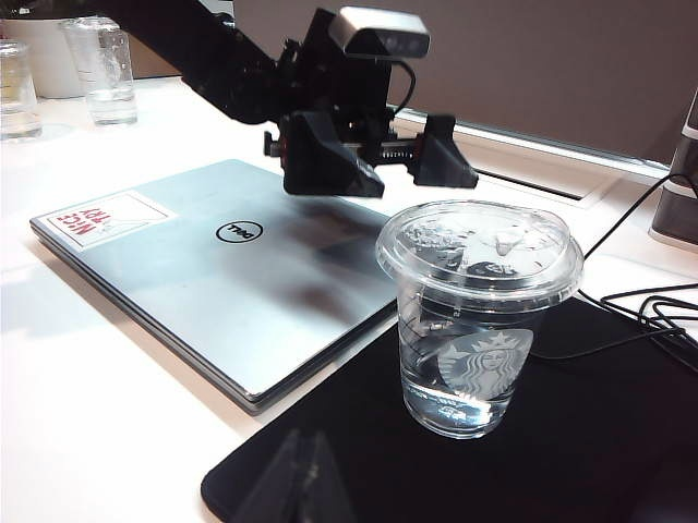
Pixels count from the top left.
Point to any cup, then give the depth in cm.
(474,316), 21.6 centimetres

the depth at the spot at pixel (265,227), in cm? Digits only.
44.1

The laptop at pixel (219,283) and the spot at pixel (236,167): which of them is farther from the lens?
spot at pixel (236,167)

